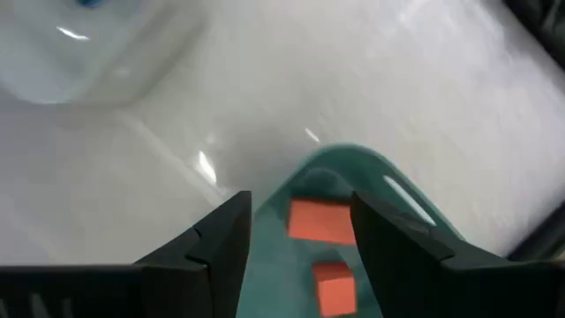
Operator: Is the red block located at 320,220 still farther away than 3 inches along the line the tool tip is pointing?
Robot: Yep.
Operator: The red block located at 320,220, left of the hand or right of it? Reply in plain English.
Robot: To bring the tool in line with the red block located at 320,220, nudge it right.
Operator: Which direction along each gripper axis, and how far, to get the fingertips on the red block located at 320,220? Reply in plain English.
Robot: The TCP reaches the red block located at 320,220 after a tool-frame translation of 0.8 inches to the right, 2.6 inches down and 3.6 inches forward.
